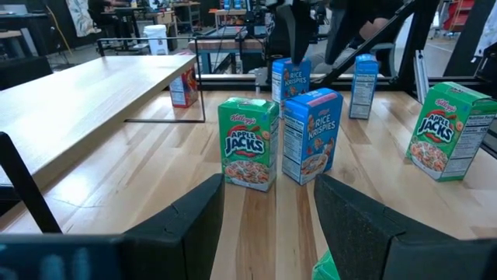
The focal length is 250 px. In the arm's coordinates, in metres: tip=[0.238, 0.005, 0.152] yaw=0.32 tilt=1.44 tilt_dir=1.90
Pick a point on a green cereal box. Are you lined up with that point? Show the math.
Green cereal box: at (460, 110)
Going straight down, the gripper lands: below the picture
Error right in the picture ≈ 0.259 m
Error up in the picture ≈ 0.219 m
Picture right, in the arm's axes = (cos(yaw), sin(yaw)) = (cos(0.32), sin(0.32)) = (0.949, 0.315)
Picture up, in the arm's axes = (-sin(yaw), cos(yaw)) = (-0.315, 0.949)
Move = error right · picture right + error up · picture up = 0.259 · (0.949, 0.315) + 0.219 · (-0.315, 0.949) = (0.177, 0.289) m
Goal = tip + move = (0.238, 0.005) + (0.177, 0.289) = (0.415, 0.294) m
Distance to move = √(0.177² + 0.289²) = 0.339 m
Lined up (within 0.02 m)? 0.339 ≥ 0.02, so no
